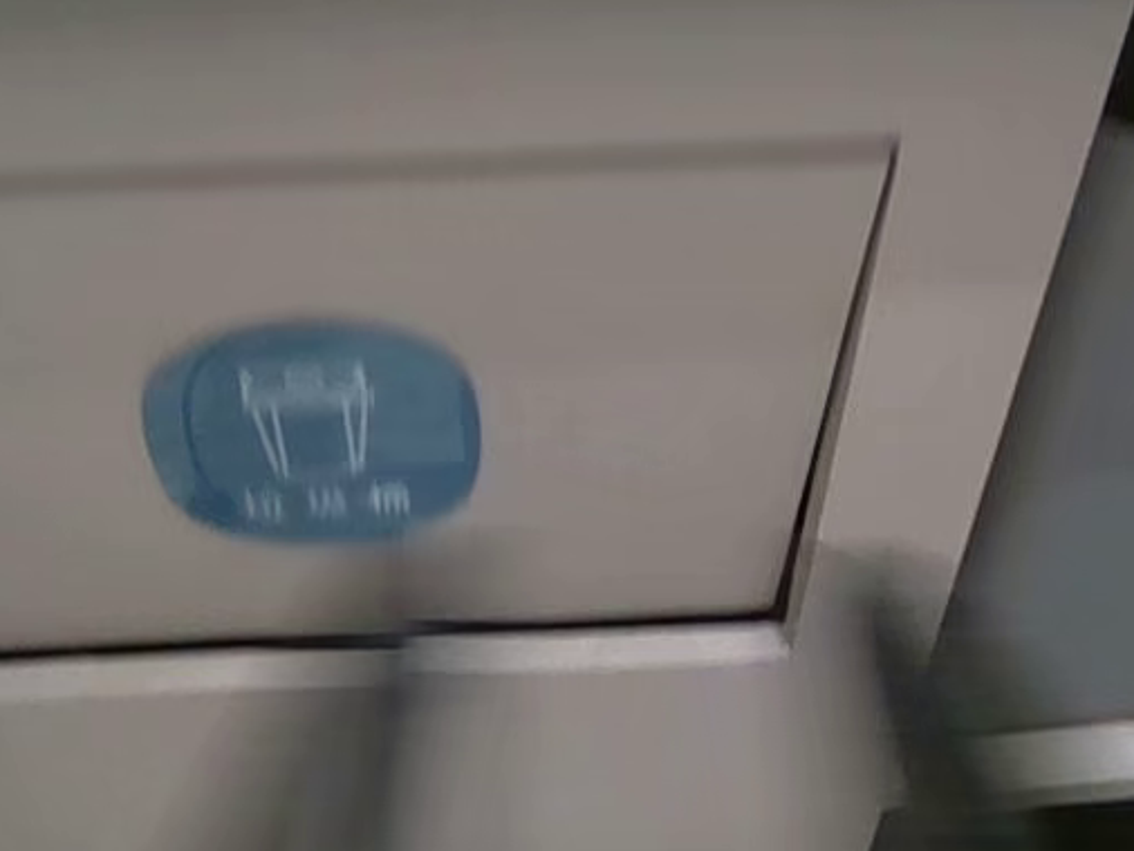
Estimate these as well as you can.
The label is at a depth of 425 mm.
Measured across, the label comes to 98 mm.
